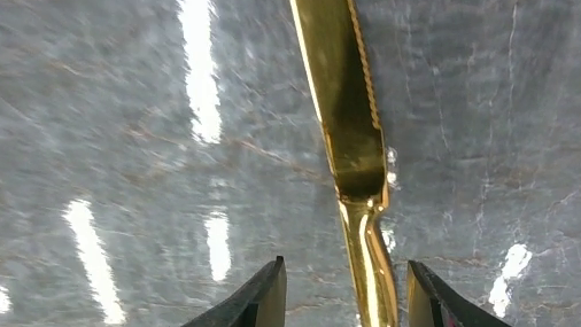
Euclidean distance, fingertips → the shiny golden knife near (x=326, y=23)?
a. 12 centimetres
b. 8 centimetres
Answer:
b
